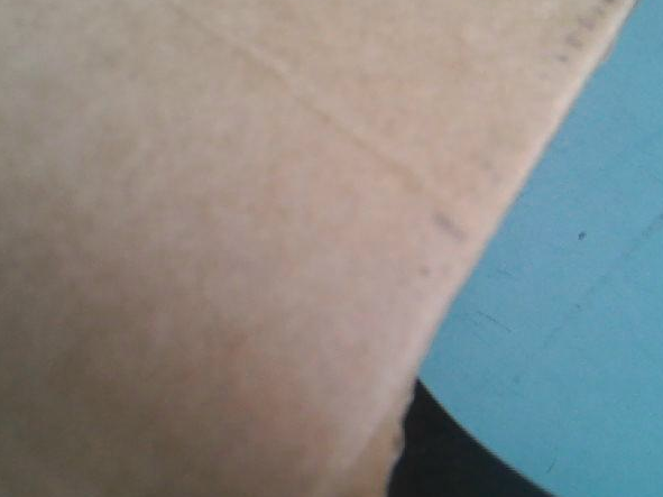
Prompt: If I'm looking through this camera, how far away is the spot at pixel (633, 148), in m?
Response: ~0.245 m

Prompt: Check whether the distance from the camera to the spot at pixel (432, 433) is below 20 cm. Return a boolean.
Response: true

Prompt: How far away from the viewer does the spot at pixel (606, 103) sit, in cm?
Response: ~24.3 cm

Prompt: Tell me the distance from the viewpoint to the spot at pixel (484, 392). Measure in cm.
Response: ~25.6 cm

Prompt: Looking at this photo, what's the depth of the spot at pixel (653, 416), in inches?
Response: ~10.0 in

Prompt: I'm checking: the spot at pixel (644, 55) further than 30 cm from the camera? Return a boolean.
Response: false

